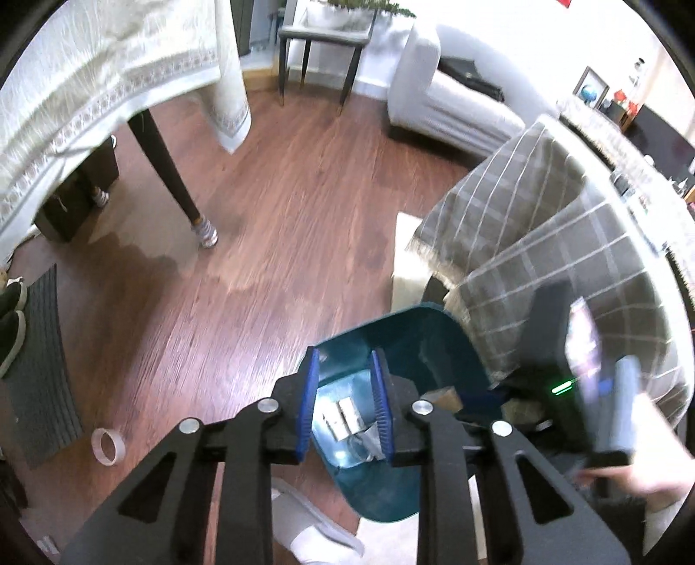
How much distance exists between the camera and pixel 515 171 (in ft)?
0.811

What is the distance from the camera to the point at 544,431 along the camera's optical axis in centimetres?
10.7

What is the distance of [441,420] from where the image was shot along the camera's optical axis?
0.229 ft

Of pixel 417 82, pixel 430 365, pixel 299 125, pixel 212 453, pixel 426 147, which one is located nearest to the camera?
pixel 212 453

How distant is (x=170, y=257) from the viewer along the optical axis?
23.16 inches

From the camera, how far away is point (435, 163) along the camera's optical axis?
3.464 feet

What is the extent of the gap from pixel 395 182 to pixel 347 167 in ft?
0.603

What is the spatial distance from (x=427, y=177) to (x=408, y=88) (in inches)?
15.31

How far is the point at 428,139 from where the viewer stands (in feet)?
3.833

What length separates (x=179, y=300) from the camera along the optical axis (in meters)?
0.544

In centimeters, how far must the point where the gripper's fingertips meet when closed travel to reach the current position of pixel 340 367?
40.0

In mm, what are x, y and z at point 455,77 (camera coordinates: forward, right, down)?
(876, 514, -986)

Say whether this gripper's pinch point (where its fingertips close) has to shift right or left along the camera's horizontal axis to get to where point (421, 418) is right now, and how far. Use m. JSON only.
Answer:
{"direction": "right", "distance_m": 0.023}

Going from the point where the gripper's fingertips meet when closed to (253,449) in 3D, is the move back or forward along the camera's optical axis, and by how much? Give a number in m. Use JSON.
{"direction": "back", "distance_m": 0.072}

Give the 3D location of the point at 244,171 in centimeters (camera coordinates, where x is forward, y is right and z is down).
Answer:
(79.1, -34.0, -39.2)

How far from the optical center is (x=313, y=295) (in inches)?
24.68

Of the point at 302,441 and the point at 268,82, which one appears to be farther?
the point at 268,82

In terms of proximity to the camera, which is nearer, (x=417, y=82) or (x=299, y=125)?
(x=417, y=82)

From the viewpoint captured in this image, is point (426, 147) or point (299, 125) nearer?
point (299, 125)

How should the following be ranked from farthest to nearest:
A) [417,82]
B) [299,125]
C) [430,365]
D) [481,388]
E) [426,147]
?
1. [426,147]
2. [299,125]
3. [417,82]
4. [430,365]
5. [481,388]

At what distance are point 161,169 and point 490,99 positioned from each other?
1280mm

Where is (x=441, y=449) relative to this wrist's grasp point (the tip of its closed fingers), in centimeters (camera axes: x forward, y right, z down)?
(-7.2, 2.6, 0.8)

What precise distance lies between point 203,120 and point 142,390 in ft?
3.749

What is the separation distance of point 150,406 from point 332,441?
0.395 metres

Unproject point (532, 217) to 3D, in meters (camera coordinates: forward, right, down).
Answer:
(0.241, 0.212, -0.081)

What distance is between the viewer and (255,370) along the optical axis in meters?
0.515

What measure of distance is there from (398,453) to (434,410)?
0.066ft
